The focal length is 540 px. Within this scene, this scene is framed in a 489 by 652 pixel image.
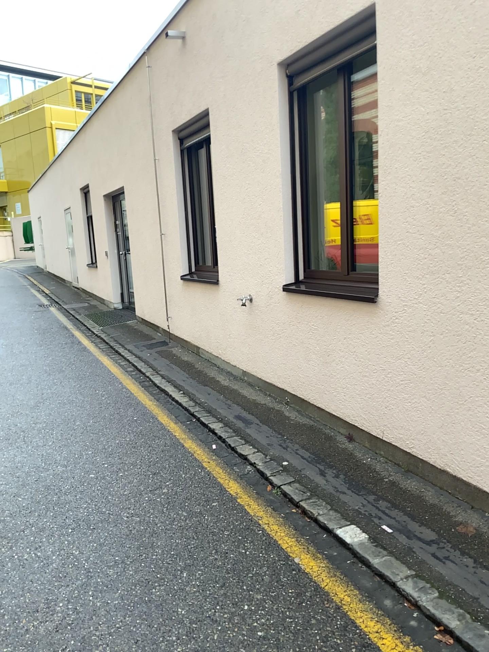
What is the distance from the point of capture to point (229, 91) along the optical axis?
4.81 meters

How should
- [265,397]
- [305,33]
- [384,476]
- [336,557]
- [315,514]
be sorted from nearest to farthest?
1. [336,557]
2. [315,514]
3. [384,476]
4. [305,33]
5. [265,397]

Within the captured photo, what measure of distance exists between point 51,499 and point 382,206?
2.60 meters

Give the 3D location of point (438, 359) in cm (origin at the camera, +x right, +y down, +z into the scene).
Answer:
(107, 22, 299)

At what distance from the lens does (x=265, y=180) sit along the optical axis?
14.9ft

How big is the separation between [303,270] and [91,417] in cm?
214

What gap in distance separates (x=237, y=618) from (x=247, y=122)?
379 cm

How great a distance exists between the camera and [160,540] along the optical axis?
2746 mm

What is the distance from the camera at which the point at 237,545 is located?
269cm

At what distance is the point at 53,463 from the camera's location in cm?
364

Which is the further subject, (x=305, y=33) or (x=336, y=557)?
(x=305, y=33)

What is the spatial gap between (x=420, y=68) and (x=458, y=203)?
0.78 metres

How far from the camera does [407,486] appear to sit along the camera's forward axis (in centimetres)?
312

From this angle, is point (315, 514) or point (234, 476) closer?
point (315, 514)

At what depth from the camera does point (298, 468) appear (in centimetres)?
348

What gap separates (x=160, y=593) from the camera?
2340 mm

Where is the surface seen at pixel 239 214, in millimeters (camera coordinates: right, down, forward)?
(-37, -964, 4973)

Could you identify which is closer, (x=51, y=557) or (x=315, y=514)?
(x=51, y=557)

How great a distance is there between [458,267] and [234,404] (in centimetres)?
245

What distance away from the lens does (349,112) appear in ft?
12.1

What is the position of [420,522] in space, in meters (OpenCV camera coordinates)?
(0.90, 1.04, 2.77)

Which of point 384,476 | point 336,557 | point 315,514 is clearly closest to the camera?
point 336,557

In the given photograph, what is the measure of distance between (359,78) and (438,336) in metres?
1.78
